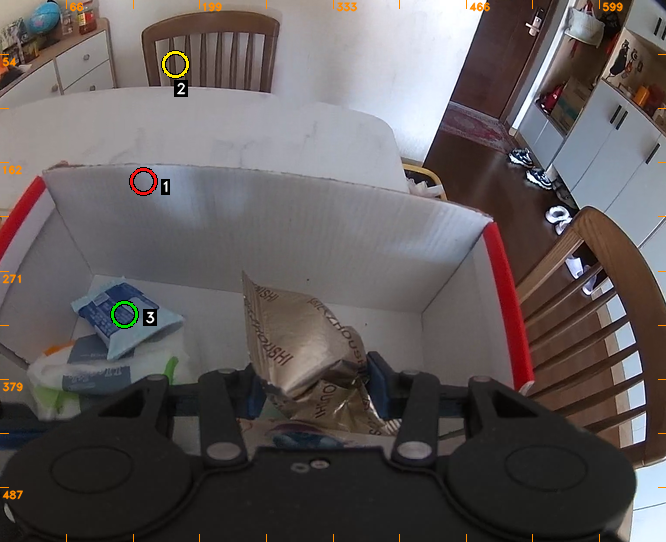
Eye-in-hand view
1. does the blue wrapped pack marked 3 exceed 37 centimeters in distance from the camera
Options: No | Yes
No
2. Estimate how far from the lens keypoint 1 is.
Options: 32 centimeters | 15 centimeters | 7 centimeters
15 centimeters
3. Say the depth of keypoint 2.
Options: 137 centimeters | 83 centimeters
83 centimeters
